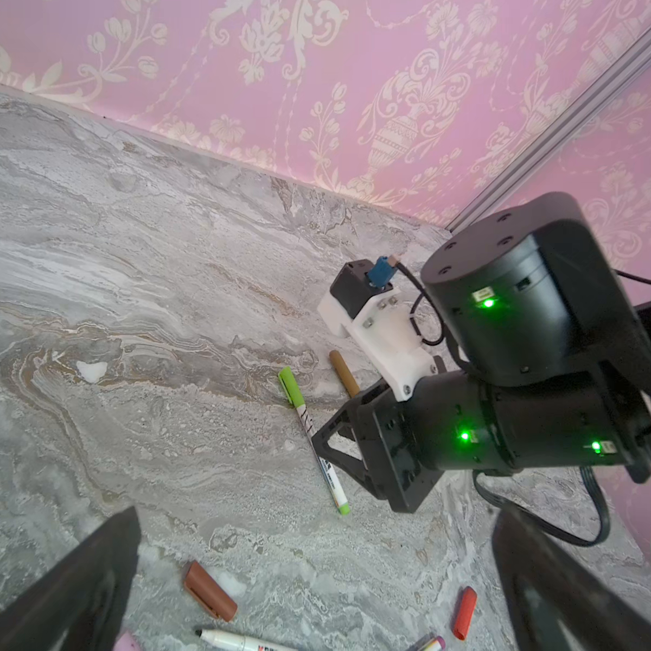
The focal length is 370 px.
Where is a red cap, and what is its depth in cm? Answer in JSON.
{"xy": [463, 613], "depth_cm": 33.7}
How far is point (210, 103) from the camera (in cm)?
50.0
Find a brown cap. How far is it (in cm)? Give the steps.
Position in the image: (210, 590)
Endpoints: (184, 568), (233, 620)
Size in pixels = sqrt((233 - 184)^2 + (620 - 568)^2) = 71 px
True size ≈ 4.6 cm
Distance from the camera = focal length * true size / size in pixels = 370 * 4.6 / 71 = 24.0 cm
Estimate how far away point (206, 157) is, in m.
0.515
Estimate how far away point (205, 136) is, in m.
0.534
